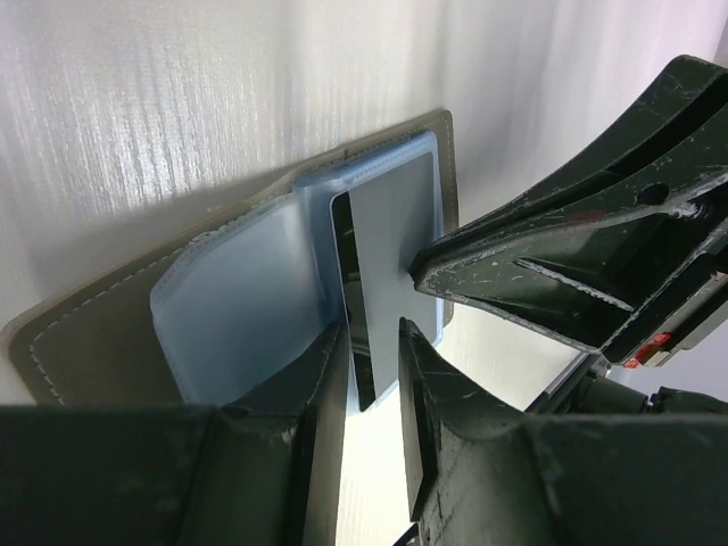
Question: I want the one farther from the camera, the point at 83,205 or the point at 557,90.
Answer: The point at 557,90

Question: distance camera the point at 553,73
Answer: 23.3 cm

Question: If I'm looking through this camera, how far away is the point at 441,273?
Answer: 15.8 cm

